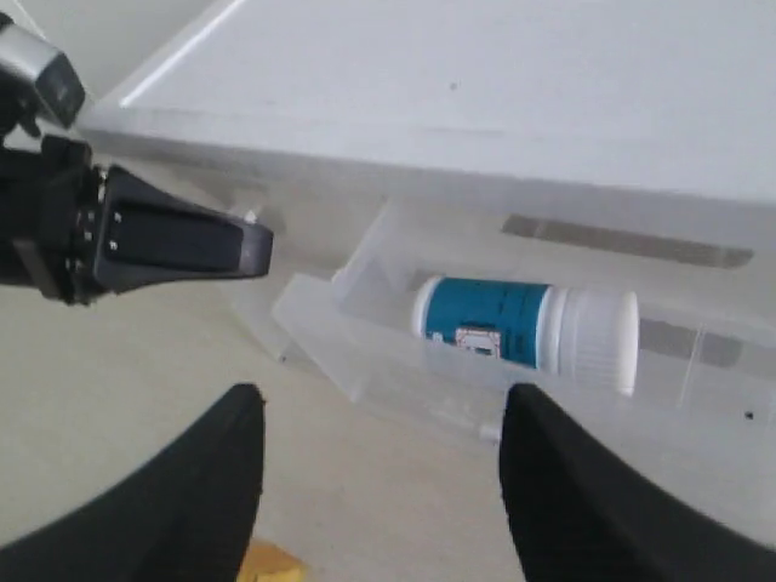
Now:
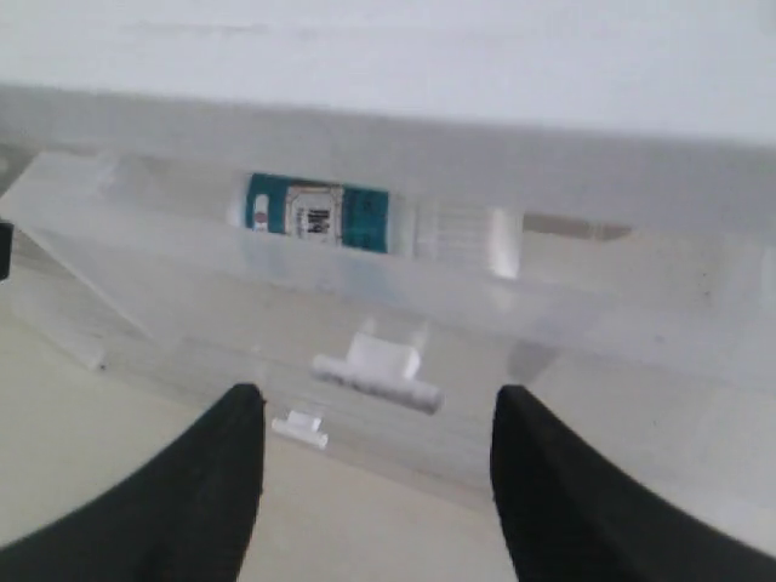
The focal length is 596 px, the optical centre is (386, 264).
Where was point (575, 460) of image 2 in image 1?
on the gripper
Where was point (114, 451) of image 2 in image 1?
[299, 432]
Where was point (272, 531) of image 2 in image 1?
[429, 505]
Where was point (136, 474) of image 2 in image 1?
on the gripper
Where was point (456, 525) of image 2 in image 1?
hidden
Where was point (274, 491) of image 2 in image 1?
[431, 474]
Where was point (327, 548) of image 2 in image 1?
[476, 523]
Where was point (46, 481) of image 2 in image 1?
hidden
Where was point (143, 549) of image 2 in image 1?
on the gripper
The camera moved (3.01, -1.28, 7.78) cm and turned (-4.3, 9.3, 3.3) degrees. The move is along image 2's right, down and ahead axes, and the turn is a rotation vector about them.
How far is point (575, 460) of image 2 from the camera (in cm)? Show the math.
In image 1: it moves with the camera, so can't triangulate
Estimated depth ≈ 8.8 cm
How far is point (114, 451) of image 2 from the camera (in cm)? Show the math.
In image 1: (299, 432)
Lens distortion: small
With the camera's turn undone = (299, 432) rotated by (4.3, -9.3, -3.3) degrees = (208, 397)
Shift in x = 208 − 114 = 94 px
Pixels from centre = 208 − 386 = -178 px
Depth = (focal length × move right − pixels from centre × move ahead) / shift = (596 × 3.01 − (-178) × 7.78) / 94 = (1793.96 − (-1384.84)) / 94 = 3178.8 / 94 = 33.8 cm
